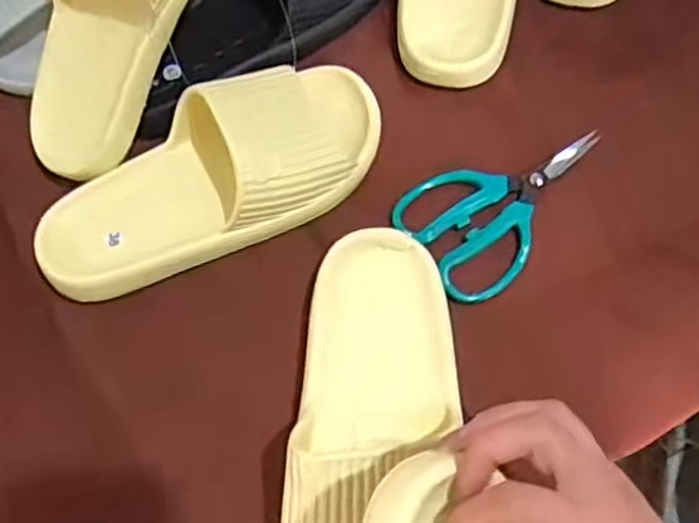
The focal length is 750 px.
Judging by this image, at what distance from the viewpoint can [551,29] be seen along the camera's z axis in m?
0.57

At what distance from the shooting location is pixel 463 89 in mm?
557

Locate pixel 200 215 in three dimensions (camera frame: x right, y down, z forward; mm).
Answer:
(-103, -32, 516)

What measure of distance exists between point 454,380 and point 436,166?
0.16 meters

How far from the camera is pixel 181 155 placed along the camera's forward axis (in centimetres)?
51.9

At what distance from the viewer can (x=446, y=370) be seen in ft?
1.51

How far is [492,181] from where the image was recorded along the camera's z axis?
522 mm

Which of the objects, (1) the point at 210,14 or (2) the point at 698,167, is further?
(1) the point at 210,14

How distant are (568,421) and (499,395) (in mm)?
166

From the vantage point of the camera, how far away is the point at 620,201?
1.702 feet

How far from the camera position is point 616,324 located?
1.638 ft

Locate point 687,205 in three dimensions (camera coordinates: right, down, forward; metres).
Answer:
(0.232, -0.038, 0.512)

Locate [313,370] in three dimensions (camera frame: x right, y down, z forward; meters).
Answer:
(-0.022, 0.067, 0.460)

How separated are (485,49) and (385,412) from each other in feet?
0.91

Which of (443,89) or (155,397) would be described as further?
(443,89)

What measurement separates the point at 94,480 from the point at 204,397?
0.08m

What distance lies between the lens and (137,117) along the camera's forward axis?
51.5 cm

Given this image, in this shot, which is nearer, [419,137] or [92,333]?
[92,333]

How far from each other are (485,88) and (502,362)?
0.21 m

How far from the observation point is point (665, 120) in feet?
1.71

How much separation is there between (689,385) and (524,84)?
0.792 feet
